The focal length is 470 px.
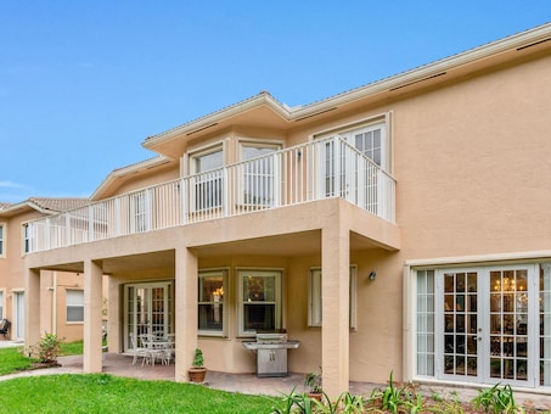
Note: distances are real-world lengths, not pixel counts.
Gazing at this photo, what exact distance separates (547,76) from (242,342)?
352 inches

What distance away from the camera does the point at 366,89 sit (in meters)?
10.2

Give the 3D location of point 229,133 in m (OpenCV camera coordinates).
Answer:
(-1.18, -1.90, 12.20)

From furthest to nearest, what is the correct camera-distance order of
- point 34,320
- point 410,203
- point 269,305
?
point 34,320 > point 269,305 > point 410,203

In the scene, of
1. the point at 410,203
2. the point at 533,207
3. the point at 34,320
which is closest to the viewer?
the point at 533,207

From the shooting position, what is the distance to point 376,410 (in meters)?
6.65

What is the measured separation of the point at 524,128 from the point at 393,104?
9.37ft

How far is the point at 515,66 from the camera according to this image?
8.63 m

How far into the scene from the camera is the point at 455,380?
28.7 ft

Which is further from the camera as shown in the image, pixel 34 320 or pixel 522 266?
pixel 34 320

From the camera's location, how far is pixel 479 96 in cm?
903

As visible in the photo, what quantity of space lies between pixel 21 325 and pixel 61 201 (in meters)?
6.36

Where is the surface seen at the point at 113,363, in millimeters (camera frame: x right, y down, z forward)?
(-4726, 4595, 13995)

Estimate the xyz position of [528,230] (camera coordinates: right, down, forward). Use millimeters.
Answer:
(4636, 433, 8214)

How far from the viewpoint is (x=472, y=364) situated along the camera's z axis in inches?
338

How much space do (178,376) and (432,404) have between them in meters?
5.59

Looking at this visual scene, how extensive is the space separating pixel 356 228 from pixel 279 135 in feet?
16.2

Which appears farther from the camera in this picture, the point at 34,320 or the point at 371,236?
the point at 34,320

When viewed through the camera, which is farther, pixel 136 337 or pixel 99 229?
pixel 136 337

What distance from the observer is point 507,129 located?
861 cm

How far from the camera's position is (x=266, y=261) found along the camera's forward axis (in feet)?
39.2

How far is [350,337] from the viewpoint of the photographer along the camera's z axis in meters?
10.4

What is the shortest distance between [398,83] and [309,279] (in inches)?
199
